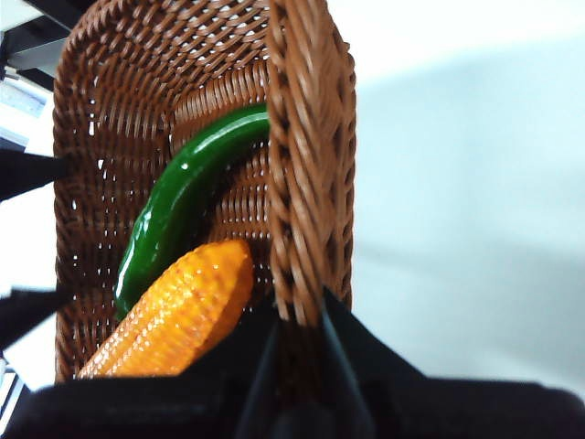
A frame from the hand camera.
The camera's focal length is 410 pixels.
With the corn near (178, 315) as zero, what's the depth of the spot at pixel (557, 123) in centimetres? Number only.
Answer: 10.9
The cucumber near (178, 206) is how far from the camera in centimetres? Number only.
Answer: 20.7
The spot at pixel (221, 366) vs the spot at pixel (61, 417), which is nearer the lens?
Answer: spot at pixel (61, 417)
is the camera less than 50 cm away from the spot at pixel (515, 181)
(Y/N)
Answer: Y
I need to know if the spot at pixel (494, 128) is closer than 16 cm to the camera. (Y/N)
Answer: N
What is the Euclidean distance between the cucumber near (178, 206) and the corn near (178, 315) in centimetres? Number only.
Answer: 6.5
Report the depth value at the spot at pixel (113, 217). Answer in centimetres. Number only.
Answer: 24.6
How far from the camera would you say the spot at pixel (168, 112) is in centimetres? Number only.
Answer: 25.4
